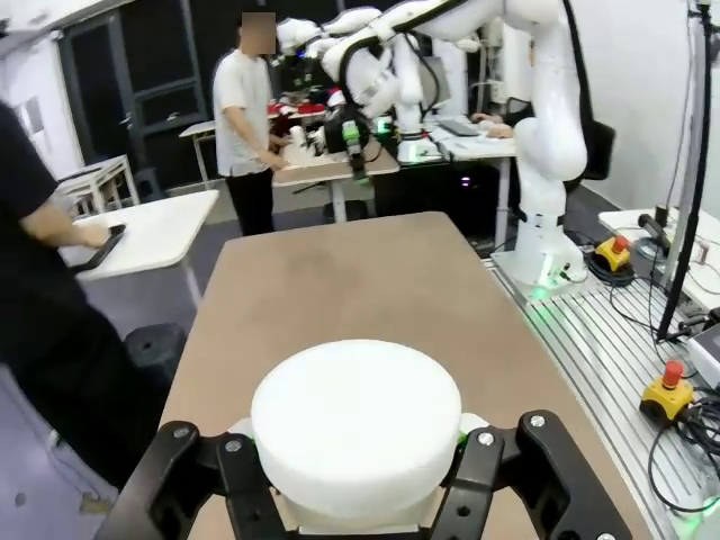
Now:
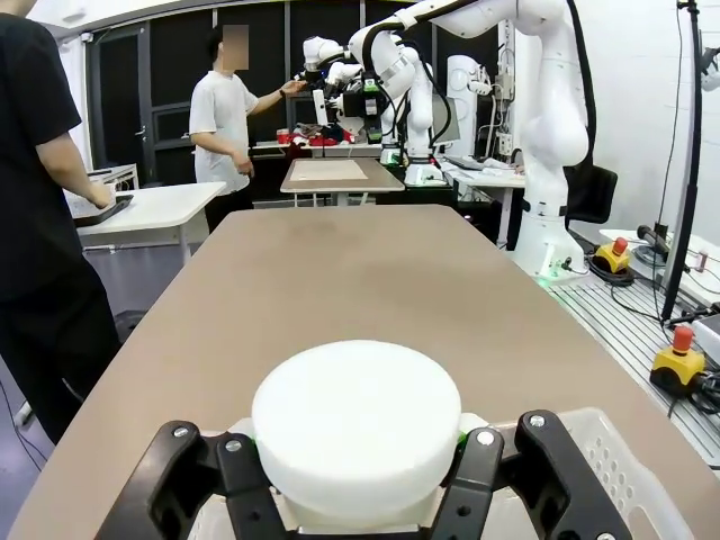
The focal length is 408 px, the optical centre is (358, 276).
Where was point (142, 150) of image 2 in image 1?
[129, 137]
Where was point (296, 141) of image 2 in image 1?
[284, 111]
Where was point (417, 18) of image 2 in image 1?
[396, 29]
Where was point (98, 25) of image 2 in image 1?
[66, 21]
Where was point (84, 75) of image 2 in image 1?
[60, 74]
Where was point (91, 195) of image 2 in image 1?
[85, 241]
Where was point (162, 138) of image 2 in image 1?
[149, 124]
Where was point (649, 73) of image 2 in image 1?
[643, 24]
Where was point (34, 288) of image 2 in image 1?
[48, 351]
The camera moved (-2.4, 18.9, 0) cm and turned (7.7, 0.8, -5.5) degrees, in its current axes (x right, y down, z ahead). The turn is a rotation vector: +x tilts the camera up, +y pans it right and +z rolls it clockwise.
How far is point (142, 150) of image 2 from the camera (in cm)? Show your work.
Match in image 1: (129, 137)
Lens distortion: too large to triangulate
Depth by eye ≈ 449.6 cm
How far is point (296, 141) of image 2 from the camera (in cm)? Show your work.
Match in image 1: (284, 111)
Lens distortion: too large to triangulate
Depth by eye ≈ 397.7 cm
